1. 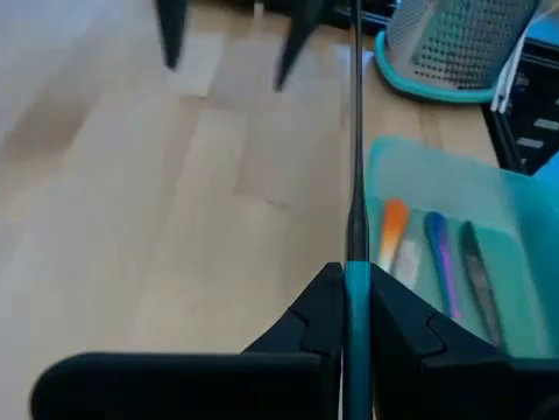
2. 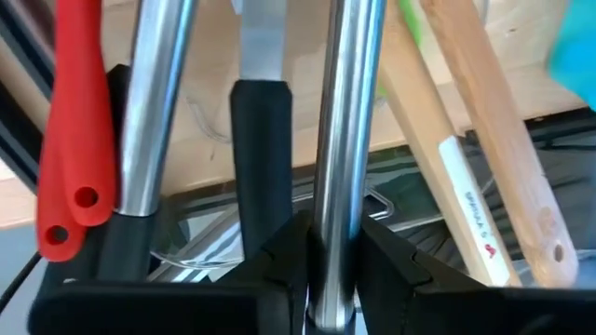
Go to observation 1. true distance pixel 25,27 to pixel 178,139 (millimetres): 214
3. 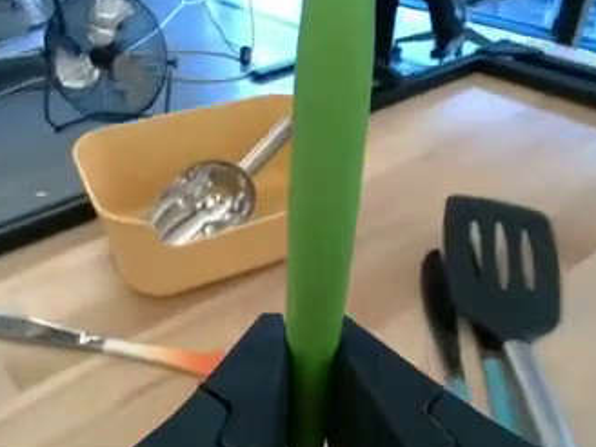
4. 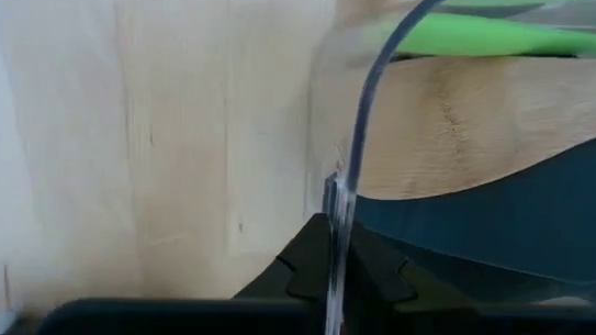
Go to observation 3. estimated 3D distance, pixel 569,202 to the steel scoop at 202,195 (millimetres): 324
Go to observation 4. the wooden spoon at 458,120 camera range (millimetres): 154
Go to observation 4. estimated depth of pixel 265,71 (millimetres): 173
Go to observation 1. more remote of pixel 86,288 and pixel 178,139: pixel 178,139
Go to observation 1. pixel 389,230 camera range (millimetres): 333
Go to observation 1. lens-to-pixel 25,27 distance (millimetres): 410
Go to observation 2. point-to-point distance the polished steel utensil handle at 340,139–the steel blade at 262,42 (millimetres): 63
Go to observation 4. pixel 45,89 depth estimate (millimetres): 160
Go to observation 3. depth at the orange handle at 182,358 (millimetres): 371
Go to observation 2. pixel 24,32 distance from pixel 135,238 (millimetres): 159
